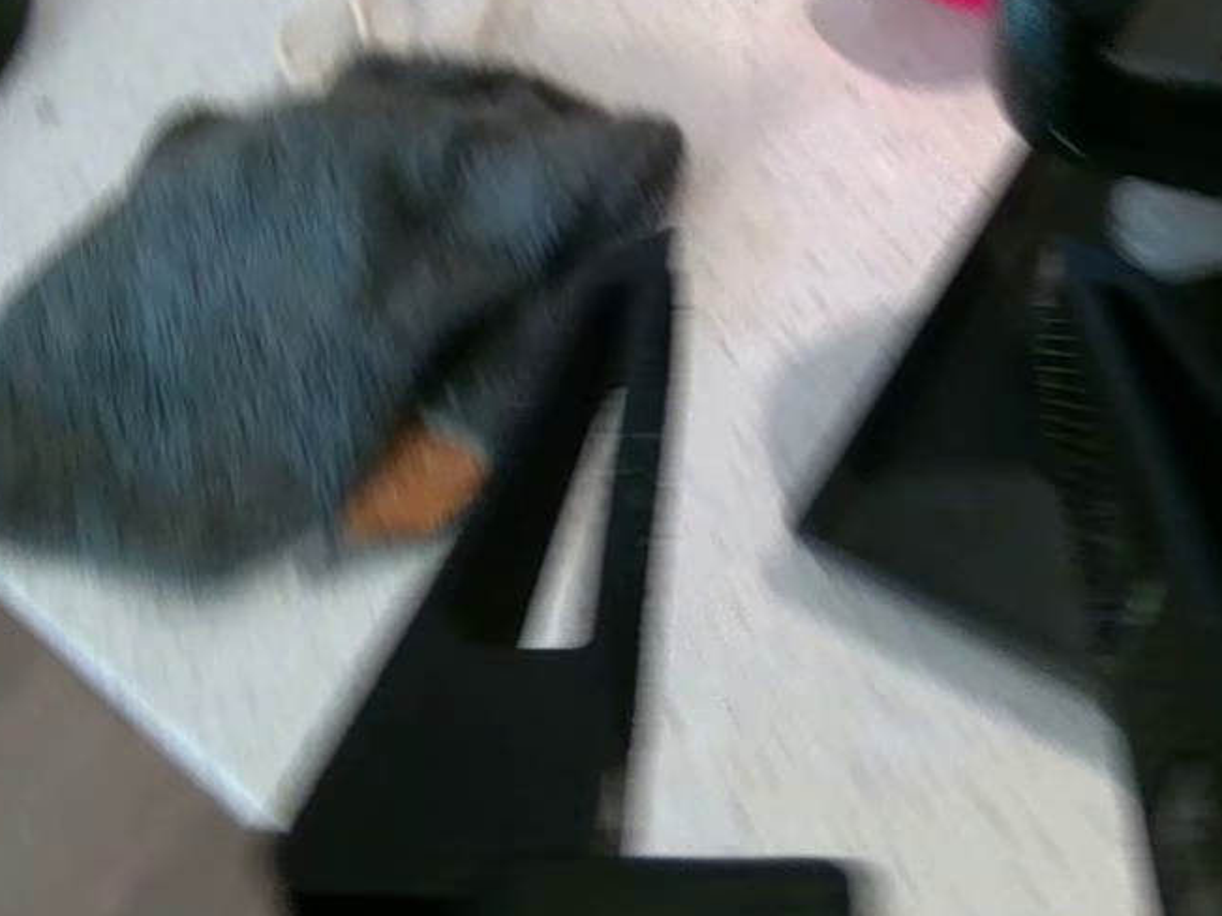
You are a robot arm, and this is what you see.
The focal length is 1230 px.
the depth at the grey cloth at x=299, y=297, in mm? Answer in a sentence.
The grey cloth at x=299, y=297 appears at a camera distance of 278 mm.
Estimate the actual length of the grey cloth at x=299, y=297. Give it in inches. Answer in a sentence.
Lengthwise, the grey cloth at x=299, y=297 comes in at around 6.3 in.
